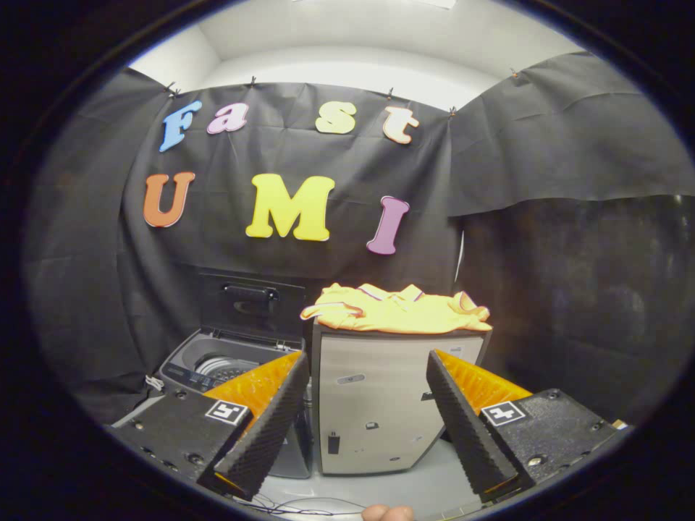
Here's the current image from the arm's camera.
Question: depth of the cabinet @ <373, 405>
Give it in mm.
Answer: The depth is 431 mm.

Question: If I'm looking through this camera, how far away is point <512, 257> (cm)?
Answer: It's roughly 68.3 cm from the lens.

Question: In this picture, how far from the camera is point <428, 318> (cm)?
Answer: 44.5 cm.

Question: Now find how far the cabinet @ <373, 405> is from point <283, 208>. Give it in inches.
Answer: 34.9 in

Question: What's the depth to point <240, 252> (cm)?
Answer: The depth is 95.9 cm.

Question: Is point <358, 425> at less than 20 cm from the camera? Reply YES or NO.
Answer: NO

